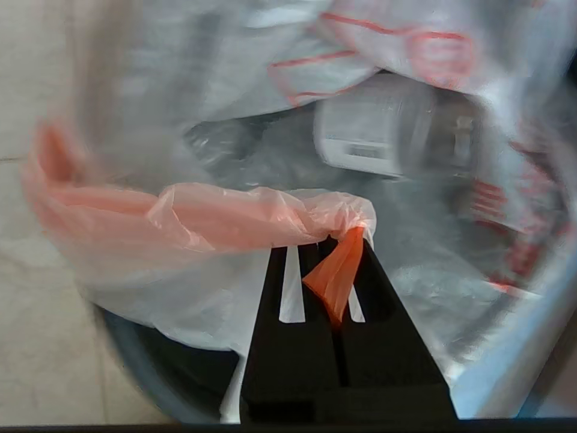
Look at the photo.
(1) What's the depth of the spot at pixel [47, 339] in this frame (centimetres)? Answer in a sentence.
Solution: Looking through the camera, the spot at pixel [47, 339] is about 41.8 cm away.
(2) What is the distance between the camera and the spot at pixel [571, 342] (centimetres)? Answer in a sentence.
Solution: The range from the camera to the spot at pixel [571, 342] is 110.3 cm.
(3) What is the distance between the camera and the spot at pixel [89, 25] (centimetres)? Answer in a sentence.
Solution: From the viewpoint of this photo, the spot at pixel [89, 25] is 31.4 cm away.
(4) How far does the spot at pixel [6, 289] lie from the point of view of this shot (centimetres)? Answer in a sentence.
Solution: The depth of the spot at pixel [6, 289] is 37.3 cm.
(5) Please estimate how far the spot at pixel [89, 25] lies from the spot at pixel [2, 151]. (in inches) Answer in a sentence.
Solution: The spot at pixel [89, 25] and the spot at pixel [2, 151] sit about 5.1 in from each other.
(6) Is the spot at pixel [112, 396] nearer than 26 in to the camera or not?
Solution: Yes.
